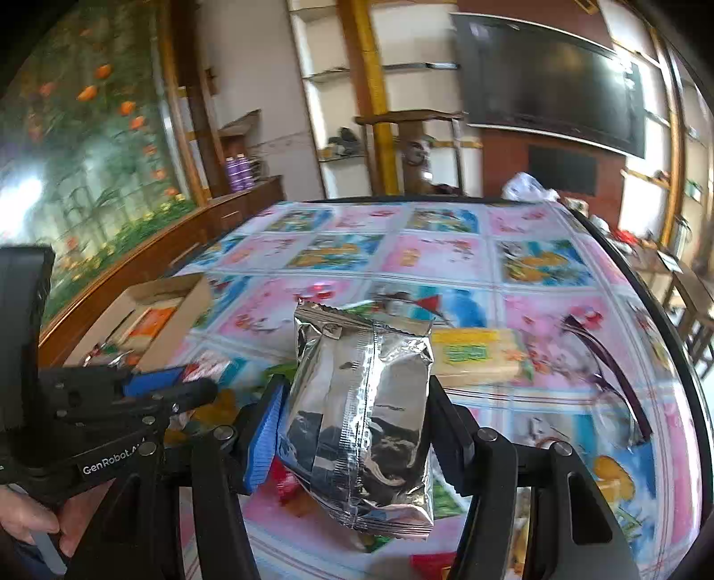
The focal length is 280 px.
1. If you measured from the camera, how much farther would the surface at (396, 231) be than the surface at (346, 520)?
~14.1 inches
2. Check: the surface at (271, 286) nearer than 10 inches to camera?
no
3. is the surface at (371, 312) further away than 18 inches from cam
no
4. I need the actual distance from the surface at (285, 359) to the surface at (396, 231), not the on-screen one.
~11.5 inches
5. Need to know how much deeper the surface at (289, 106) is than the surface at (365, 81).
~10.0 inches
6. Compute the depth of the surface at (285, 359) in camera coordinates.
~9.4 inches
7. I need the actual distance from the surface at (271, 286) to the surface at (371, 312), not the on-screen one.
~6.1 inches
